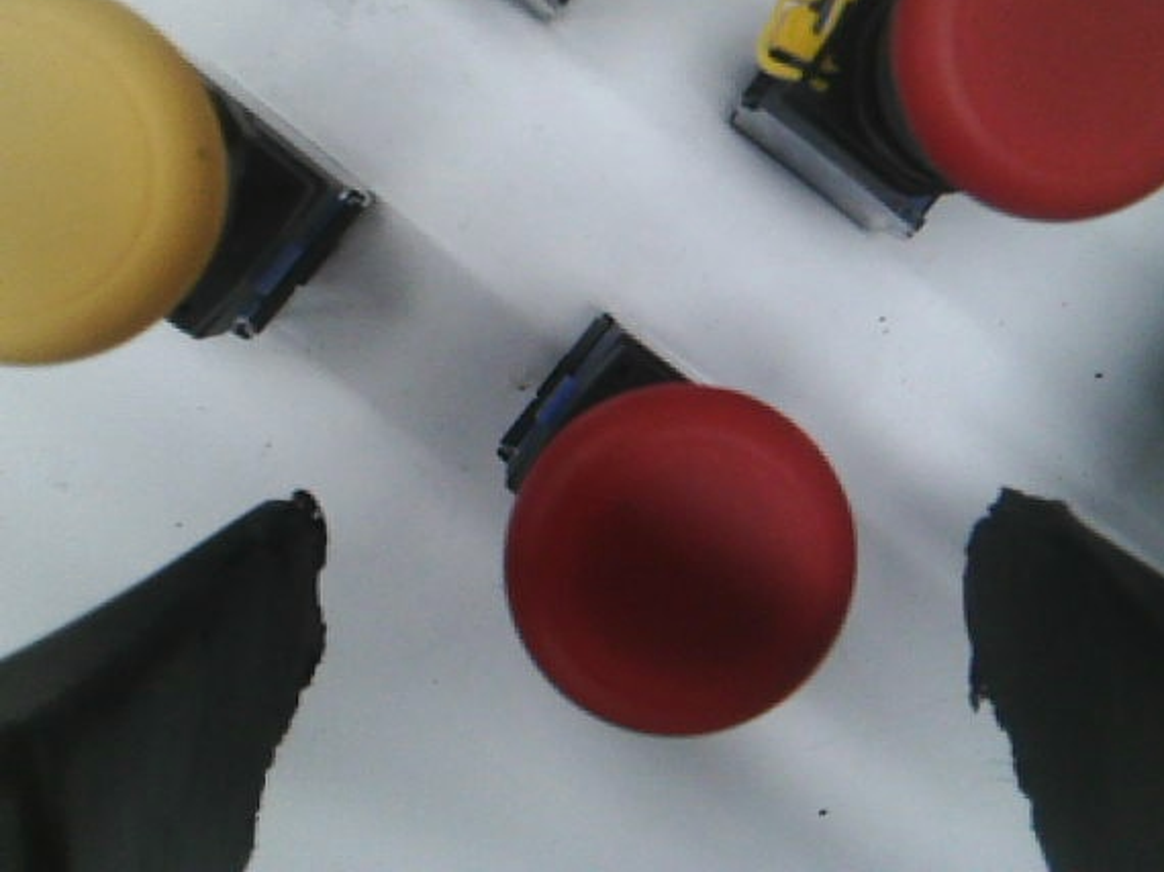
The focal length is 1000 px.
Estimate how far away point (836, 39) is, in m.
0.140
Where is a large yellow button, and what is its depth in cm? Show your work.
Position in the image: (111, 135)
Opposite edges: (113, 1), (113, 344)
Apparent size = 344 - 1 = 343 px
True size ≈ 3.4 cm
Distance = focal length * true size / apparent size = 1000 * 3.4 / 343 = 9.9 cm
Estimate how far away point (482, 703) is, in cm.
18.1
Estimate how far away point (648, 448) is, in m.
0.105
